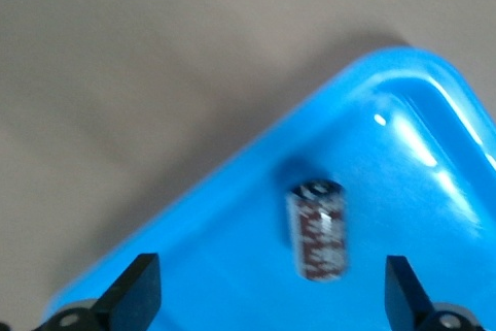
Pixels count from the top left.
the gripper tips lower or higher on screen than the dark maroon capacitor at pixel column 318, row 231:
lower
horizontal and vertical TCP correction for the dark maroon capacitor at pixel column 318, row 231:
right: 2.1 centimeters / up: 0.6 centimeters
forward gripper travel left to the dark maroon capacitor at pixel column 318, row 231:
3.8 centimeters
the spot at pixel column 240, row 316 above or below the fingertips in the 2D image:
below
